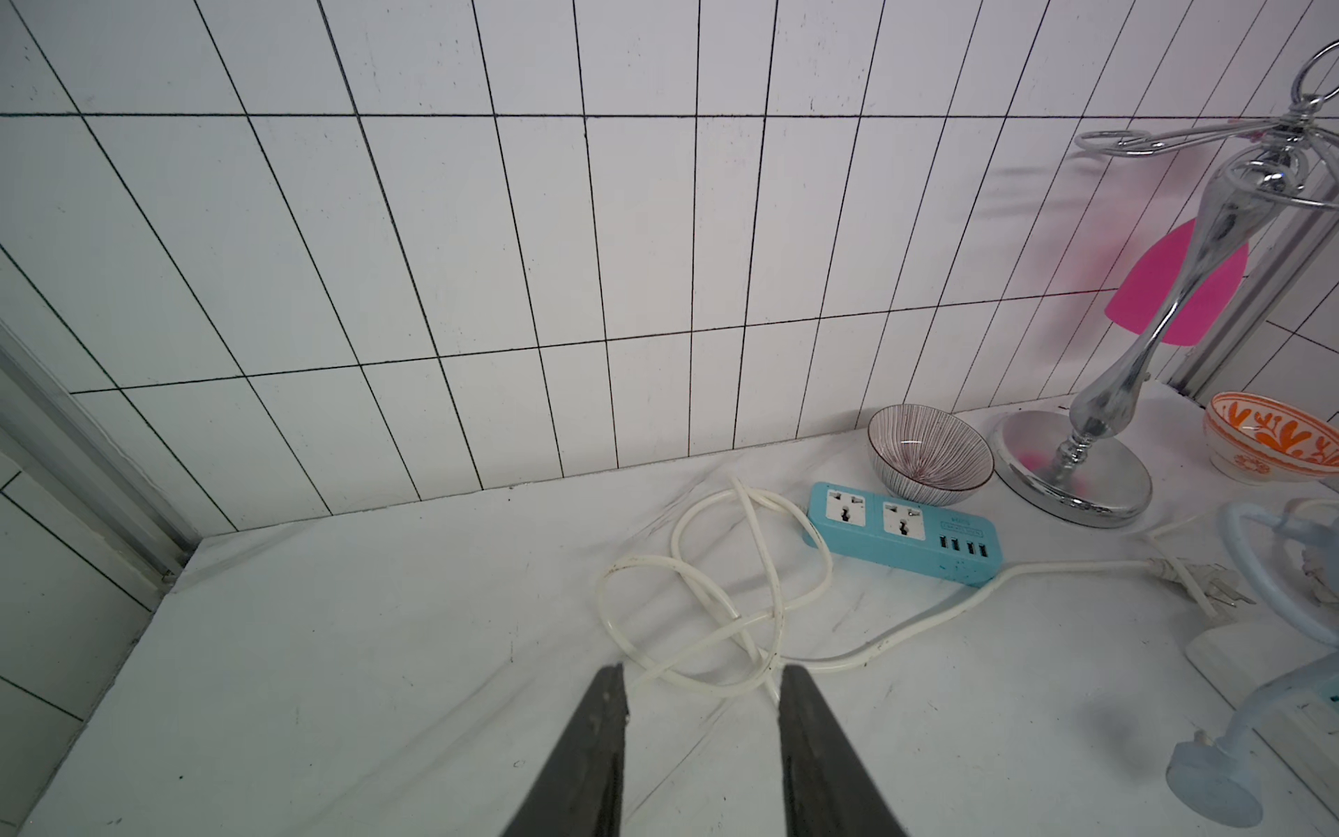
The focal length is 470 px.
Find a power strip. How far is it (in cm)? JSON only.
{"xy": [936, 542], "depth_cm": 38.8}
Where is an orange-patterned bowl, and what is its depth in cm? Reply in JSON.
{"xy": [1248, 448], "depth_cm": 47.1}
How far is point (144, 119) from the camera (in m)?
0.250
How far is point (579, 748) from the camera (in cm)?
7.2
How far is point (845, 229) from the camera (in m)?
0.401
